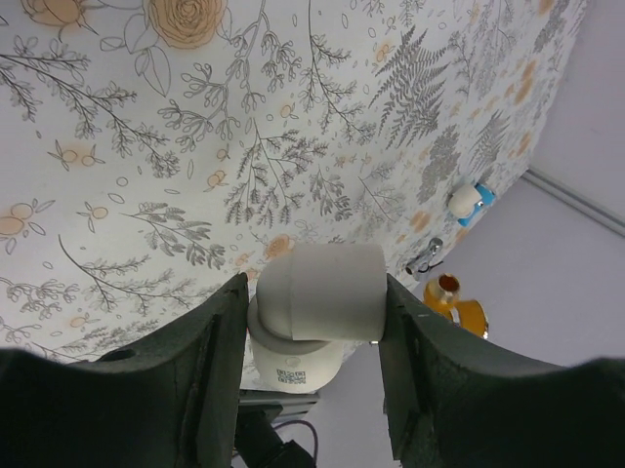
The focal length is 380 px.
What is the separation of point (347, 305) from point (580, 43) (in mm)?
668

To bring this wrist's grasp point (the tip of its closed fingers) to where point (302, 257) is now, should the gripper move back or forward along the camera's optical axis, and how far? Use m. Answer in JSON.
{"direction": "back", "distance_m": 0.021}

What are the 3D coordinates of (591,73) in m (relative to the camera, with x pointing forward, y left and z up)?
(0.598, -0.431, 0.255)

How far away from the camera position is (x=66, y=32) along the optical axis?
0.515 feet

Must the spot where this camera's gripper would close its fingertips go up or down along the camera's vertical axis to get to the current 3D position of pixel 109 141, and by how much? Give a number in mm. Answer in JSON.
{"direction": "up", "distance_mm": 68}

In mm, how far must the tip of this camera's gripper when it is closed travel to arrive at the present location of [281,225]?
204

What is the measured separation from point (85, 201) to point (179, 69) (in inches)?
3.46

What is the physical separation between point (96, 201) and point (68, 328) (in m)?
0.10

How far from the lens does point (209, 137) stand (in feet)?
0.78

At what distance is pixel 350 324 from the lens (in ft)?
0.41

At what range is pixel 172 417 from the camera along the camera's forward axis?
0.07 m

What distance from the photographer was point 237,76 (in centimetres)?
22.4

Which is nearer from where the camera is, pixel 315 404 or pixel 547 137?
pixel 547 137

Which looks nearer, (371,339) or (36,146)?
(371,339)

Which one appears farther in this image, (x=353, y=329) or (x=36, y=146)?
(x=36, y=146)

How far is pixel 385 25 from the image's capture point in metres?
0.28

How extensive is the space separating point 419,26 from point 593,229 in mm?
757

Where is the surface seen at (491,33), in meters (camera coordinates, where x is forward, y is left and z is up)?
(0.389, -0.178, 0.207)

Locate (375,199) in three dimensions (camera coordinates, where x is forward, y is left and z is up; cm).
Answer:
(44.3, -6.6, 4.1)

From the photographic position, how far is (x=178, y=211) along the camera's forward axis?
257mm

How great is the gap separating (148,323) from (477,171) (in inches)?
21.36

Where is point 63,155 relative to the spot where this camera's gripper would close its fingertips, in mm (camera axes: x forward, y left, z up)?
(36, 123, 59)

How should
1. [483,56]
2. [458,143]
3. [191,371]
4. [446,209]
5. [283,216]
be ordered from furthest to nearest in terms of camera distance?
[446,209] > [458,143] > [483,56] > [283,216] > [191,371]

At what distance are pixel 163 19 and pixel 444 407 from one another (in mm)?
197

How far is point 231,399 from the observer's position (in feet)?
0.38

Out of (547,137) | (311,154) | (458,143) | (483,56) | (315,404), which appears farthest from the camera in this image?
(315,404)

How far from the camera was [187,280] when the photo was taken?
30.7cm
